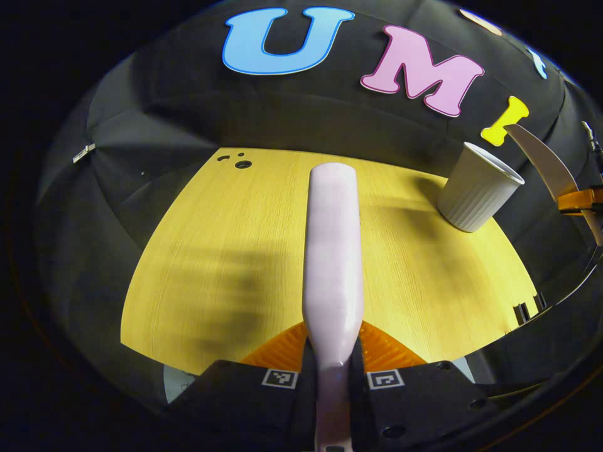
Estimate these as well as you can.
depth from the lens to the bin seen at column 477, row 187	14.0 in.
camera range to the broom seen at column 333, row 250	4.4 in.
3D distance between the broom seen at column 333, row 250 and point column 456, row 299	15.5 in.
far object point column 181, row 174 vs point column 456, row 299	Point column 181, row 174.
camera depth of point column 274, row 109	19.1 in.
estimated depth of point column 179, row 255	13.5 in.
